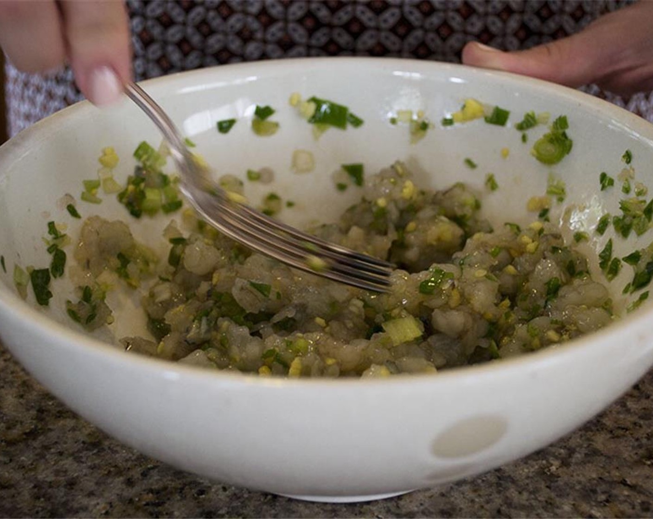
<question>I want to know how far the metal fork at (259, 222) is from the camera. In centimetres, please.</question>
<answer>42.1</answer>
